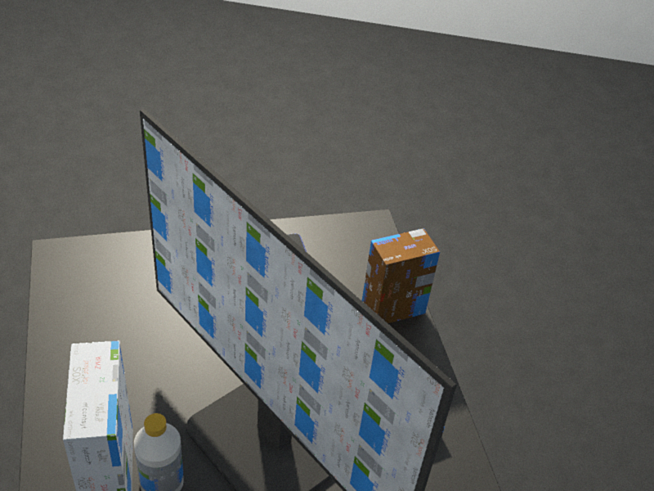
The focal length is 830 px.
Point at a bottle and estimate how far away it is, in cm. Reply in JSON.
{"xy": [159, 455], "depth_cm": 115.2}
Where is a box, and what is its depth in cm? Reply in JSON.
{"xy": [98, 419], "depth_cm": 106.3}
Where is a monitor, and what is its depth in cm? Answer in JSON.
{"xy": [285, 344], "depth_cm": 108.9}
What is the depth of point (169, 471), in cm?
118.3
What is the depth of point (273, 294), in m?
1.054
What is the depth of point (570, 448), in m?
2.227
